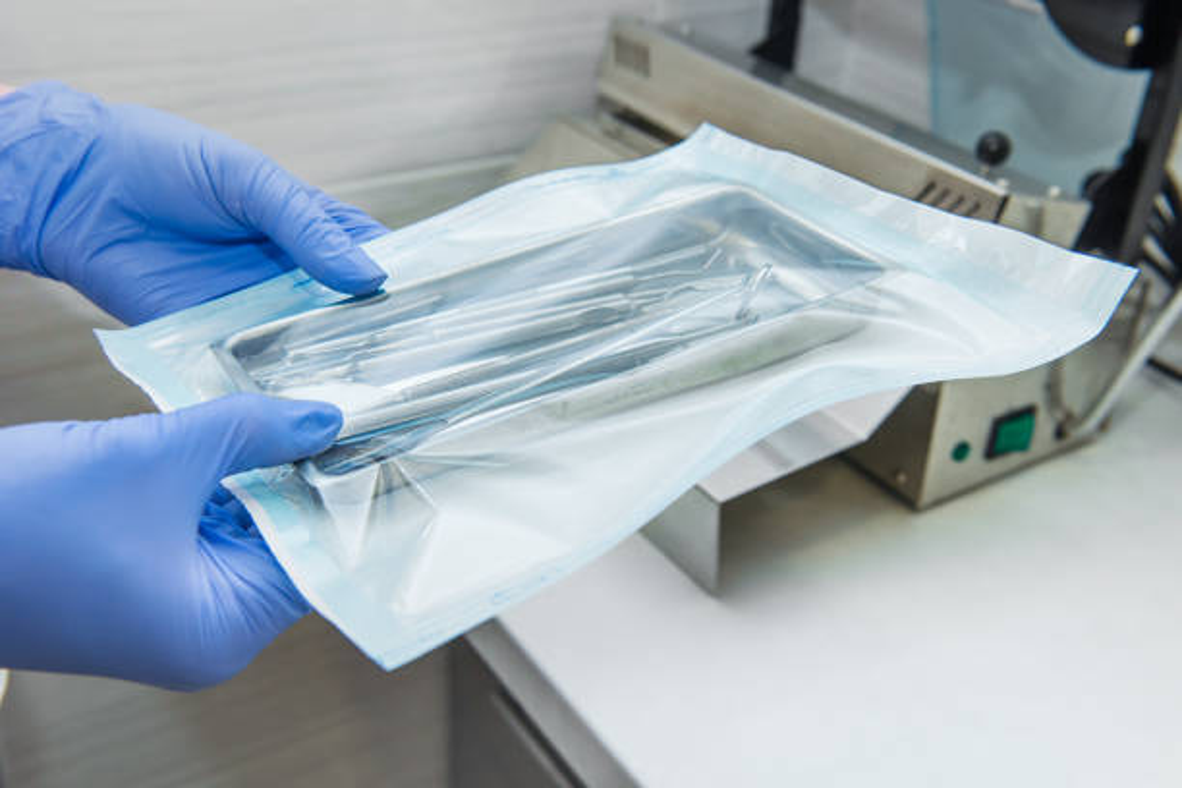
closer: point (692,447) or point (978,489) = point (692,447)
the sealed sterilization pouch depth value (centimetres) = 50.7
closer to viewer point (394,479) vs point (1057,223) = point (394,479)
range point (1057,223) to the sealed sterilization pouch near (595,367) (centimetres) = 19.3
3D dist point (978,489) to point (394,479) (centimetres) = 28.3
